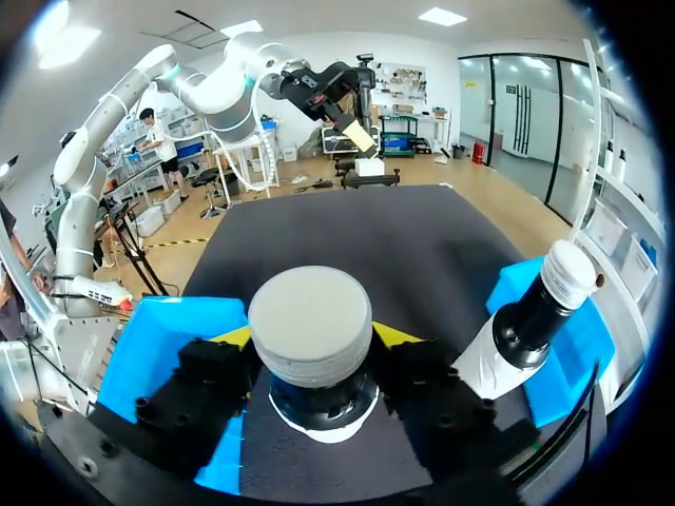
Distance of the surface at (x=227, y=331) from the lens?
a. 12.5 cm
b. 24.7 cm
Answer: b
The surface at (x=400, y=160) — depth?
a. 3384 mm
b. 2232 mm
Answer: a
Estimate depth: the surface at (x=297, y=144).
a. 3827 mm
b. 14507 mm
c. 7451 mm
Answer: a
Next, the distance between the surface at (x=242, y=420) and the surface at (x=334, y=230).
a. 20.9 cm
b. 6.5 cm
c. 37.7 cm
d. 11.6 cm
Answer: c
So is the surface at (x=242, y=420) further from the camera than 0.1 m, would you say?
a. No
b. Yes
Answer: b
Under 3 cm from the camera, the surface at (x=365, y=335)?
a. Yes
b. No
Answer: b
